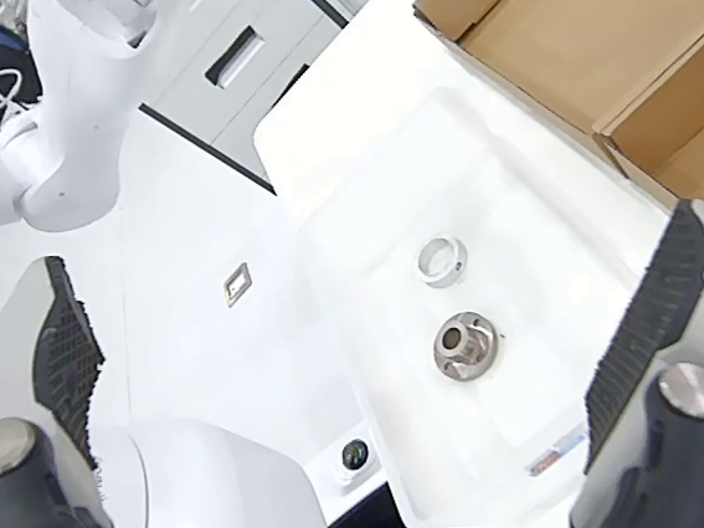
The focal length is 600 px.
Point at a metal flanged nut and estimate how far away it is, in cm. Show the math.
Location: (467, 339)
Edge pixels: (448, 376), (482, 316)
Apparent size = √((482 − 448)² + (376 − 316)²) = 69 px
Actual size ≈ 5.5 cm
Depth = focal length × actual size ÷ apparent size = 600 × 5.5 ÷ 69 = 47.8 cm
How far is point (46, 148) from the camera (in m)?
0.501
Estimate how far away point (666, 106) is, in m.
0.410
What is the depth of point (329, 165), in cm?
75.5
